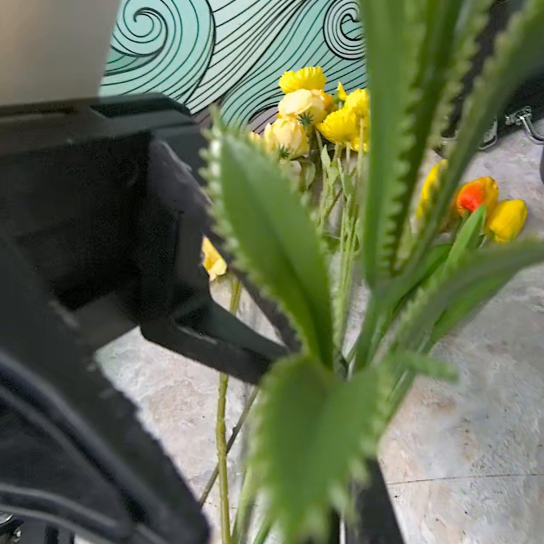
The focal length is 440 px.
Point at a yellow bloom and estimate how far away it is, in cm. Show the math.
Pixel: (308, 78)
Edge pixels: (279, 82), (325, 77)
Size in the image = sqrt((325 - 279)^2 + (82 - 77)^2) = 46 px
Actual size: about 5.9 cm
Distance from the camera = focal length * actual size / size in the image = 440 * 5.9 / 46 = 56.4 cm
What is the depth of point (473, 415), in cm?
32.2
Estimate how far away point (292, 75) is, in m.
0.546
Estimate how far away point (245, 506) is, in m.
0.294
